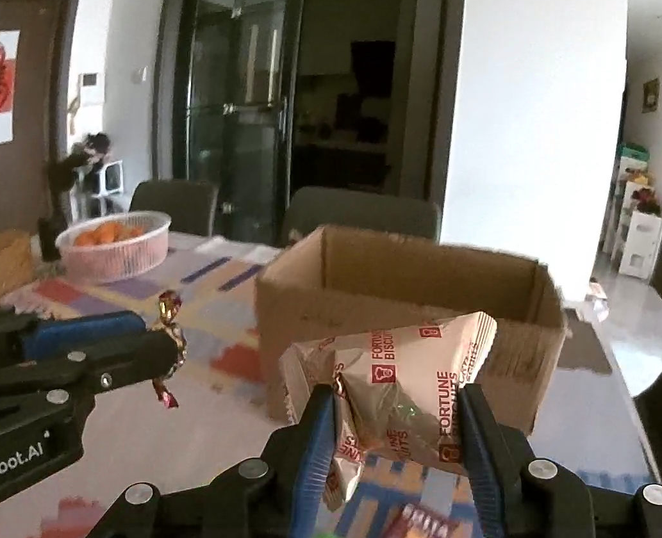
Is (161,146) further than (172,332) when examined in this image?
Yes

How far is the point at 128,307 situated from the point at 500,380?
538 millimetres

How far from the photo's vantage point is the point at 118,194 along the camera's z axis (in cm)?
205.2

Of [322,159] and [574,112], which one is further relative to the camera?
[322,159]

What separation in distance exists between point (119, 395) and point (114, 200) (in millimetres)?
1980

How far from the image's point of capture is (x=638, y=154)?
2.90 meters

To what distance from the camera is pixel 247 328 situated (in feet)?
1.69

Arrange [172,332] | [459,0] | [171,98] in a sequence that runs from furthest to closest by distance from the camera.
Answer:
1. [171,98]
2. [459,0]
3. [172,332]

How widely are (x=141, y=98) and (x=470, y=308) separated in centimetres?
215.2

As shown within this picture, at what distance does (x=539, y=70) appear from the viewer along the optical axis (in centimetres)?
108.6

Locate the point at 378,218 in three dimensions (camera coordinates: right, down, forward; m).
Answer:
(0.102, -0.110, 0.856)

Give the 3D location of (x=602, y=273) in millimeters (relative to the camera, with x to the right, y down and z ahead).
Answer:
(2290, 18, 2796)

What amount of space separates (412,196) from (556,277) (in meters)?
0.67

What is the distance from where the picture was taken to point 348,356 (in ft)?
0.37

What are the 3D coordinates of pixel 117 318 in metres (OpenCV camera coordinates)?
(-0.095, 0.020, 0.155)

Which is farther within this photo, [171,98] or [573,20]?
[171,98]

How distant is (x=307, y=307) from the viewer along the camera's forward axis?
281 mm

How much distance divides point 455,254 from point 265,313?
0.19m

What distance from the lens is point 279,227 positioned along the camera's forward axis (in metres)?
1.84

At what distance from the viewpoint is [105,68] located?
6.357ft

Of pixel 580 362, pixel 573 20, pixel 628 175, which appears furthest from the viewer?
pixel 628 175

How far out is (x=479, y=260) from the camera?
361mm

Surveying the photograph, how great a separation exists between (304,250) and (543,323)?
22.6 cm
